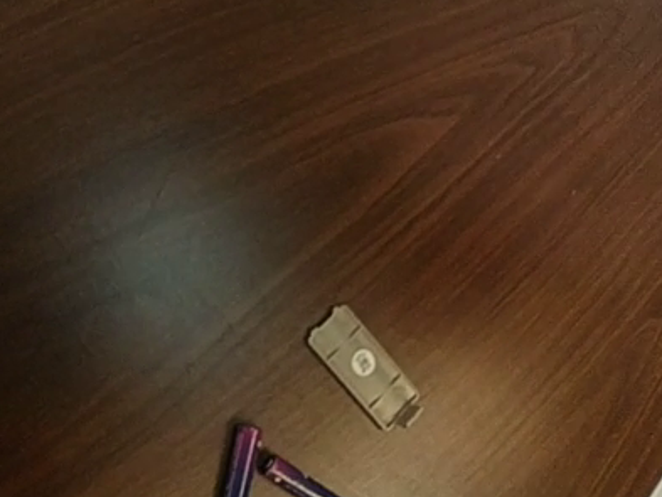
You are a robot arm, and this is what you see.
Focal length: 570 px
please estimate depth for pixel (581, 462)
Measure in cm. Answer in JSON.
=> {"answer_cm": 28.6}
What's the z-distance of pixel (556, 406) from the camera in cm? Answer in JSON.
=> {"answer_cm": 28.5}
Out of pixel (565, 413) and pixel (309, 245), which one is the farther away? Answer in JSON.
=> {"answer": "pixel (565, 413)"}
